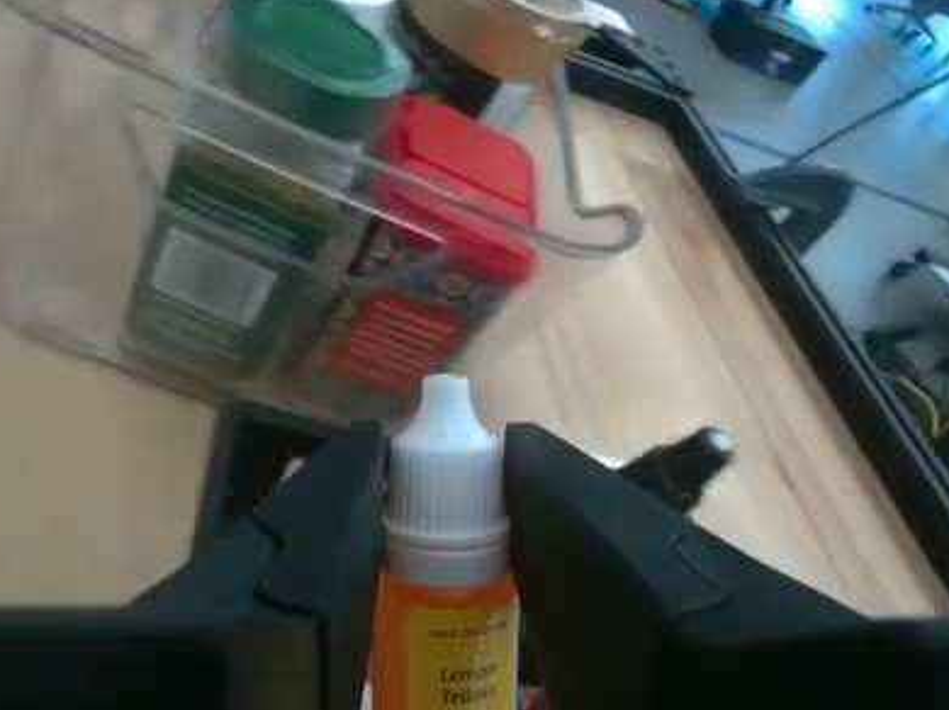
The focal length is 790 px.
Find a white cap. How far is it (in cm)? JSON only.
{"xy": [446, 519], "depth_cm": 9.6}
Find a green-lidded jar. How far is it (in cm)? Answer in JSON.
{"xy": [256, 234], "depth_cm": 19.4}
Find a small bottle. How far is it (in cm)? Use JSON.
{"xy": [446, 616], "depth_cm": 9.7}
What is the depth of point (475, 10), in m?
0.25
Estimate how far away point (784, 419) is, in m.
0.37
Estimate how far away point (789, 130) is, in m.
3.55
